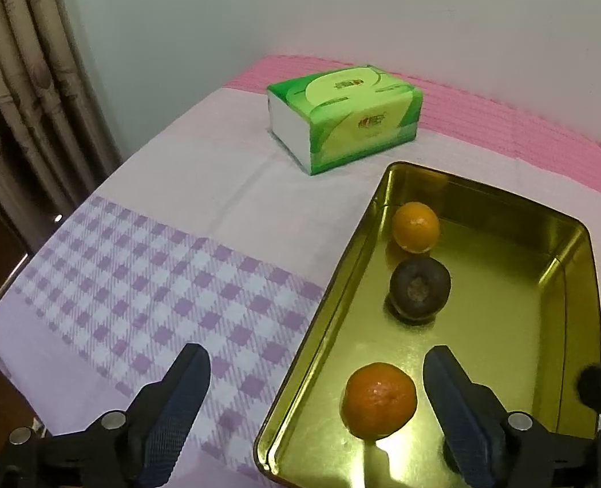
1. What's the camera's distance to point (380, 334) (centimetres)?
22.3
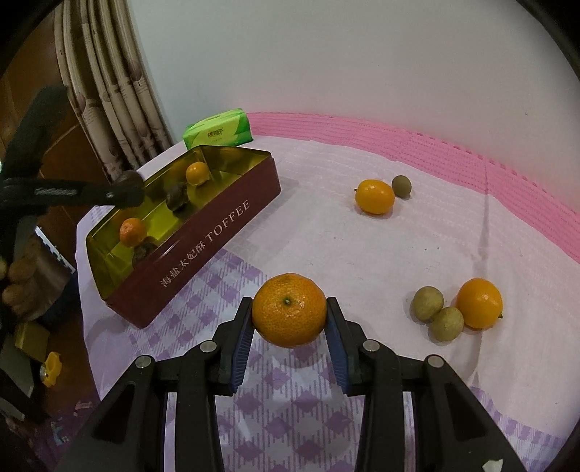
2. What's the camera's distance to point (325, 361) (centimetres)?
13.4
